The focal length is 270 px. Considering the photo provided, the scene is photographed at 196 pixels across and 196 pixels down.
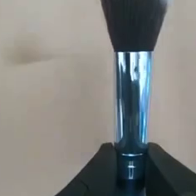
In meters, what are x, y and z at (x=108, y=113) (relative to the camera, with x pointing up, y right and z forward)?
(-0.010, 0.007, 0.172)

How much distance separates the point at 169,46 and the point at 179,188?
12.5 centimetres

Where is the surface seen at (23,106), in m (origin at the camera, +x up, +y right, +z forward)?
(-0.006, -0.045, 0.167)

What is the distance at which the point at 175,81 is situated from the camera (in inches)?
6.93

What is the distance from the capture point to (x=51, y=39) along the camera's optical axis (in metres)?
0.170

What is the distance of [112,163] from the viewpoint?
8.4 centimetres

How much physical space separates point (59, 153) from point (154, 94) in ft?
0.235

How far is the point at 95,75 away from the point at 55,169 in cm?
6.5

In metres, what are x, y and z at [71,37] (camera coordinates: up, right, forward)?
(0.037, -0.016, 0.171)

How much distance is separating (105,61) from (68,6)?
40 mm

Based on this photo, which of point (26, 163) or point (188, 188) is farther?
point (26, 163)

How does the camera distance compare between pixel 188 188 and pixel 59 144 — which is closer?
pixel 188 188

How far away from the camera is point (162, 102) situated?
0.175m

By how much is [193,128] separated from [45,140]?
3.81 inches

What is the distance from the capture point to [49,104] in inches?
6.65

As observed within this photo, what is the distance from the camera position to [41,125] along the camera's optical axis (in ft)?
0.551

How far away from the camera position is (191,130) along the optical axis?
176 millimetres

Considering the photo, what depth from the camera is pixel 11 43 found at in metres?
0.168

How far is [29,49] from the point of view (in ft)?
0.554
